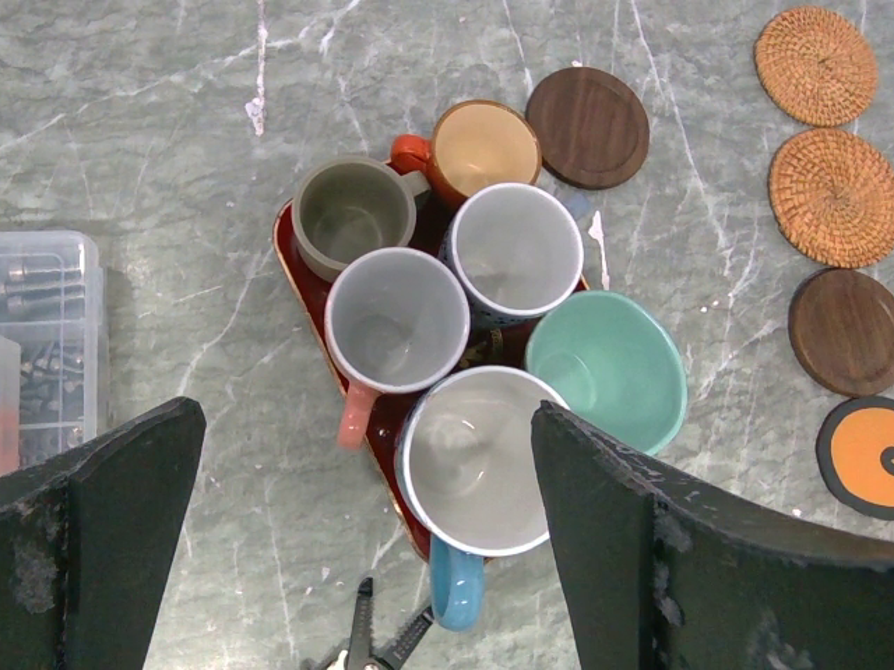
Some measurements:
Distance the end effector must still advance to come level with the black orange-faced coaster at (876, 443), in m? 0.124
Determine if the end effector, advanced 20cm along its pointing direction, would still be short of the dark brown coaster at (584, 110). yep
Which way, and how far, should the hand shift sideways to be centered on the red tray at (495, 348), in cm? right: 7.1
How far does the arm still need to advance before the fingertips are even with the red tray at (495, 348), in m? 0.153
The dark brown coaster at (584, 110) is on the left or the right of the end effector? right
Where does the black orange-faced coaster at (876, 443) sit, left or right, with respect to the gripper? right
